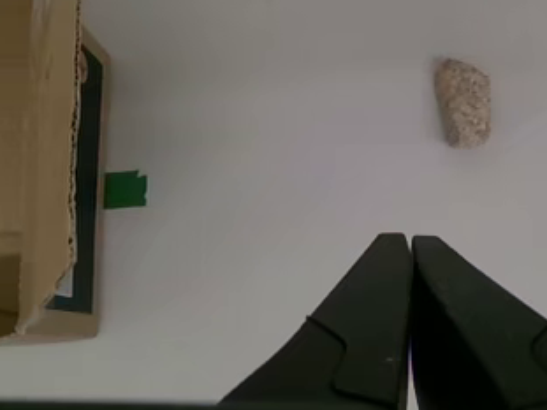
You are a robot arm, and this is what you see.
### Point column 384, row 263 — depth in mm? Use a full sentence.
The camera is separated from point column 384, row 263 by 93 mm.

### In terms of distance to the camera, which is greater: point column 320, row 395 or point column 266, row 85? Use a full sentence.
Between point column 266, row 85 and point column 320, row 395, the one that lies farther from the camera is point column 266, row 85.

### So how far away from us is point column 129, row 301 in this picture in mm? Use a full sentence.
Point column 129, row 301 appears at a camera distance of 443 mm.

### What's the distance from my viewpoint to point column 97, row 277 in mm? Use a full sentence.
The image puts point column 97, row 277 at a depth of 449 mm.

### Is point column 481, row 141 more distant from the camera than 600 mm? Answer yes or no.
No

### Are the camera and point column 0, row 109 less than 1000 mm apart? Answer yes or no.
Yes

